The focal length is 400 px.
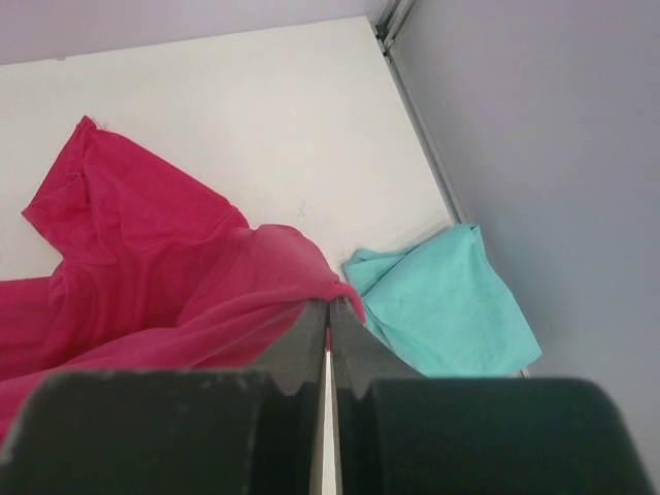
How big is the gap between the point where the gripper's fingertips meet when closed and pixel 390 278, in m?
0.330

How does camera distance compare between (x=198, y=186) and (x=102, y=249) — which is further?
(x=198, y=186)

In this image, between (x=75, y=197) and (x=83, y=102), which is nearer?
(x=75, y=197)

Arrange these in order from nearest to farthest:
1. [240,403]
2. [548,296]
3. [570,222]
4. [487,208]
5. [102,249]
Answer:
1. [240,403]
2. [102,249]
3. [570,222]
4. [548,296]
5. [487,208]

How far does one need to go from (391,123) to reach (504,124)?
0.149 meters

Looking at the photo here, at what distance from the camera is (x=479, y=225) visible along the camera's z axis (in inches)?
22.89

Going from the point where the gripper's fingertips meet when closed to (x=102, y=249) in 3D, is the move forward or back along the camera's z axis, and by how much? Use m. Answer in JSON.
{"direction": "forward", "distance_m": 0.260}

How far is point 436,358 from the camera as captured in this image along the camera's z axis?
1.467 ft

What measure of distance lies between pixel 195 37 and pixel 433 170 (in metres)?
0.365

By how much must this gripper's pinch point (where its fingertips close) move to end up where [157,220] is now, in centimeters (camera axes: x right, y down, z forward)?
(-18.8, -5.3, 28.7)

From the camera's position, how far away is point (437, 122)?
59.5 cm

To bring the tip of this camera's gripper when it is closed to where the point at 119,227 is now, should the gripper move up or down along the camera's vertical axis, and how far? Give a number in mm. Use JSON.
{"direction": "up", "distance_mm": 44}

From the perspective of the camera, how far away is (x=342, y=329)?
10.4 centimetres

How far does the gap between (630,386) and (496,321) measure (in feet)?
0.504

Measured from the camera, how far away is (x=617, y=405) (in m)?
0.465

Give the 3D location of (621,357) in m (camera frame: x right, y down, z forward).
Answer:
(0.321, 0.116, 0.441)

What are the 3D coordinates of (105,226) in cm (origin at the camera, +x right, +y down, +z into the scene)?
(-23.5, -2.7, 41.5)

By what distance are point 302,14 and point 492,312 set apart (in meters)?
0.461

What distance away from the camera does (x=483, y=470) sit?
0.095 feet

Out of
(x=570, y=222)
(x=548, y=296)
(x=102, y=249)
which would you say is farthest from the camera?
(x=548, y=296)

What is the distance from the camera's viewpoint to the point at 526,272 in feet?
1.732

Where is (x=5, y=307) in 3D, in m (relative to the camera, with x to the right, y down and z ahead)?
(-0.315, 0.053, 0.385)

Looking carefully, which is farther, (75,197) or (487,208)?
(487,208)

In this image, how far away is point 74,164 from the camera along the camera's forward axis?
0.425 metres

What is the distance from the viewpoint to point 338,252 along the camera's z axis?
49.7cm

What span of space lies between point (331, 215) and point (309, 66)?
0.210 metres

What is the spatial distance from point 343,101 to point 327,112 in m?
0.031
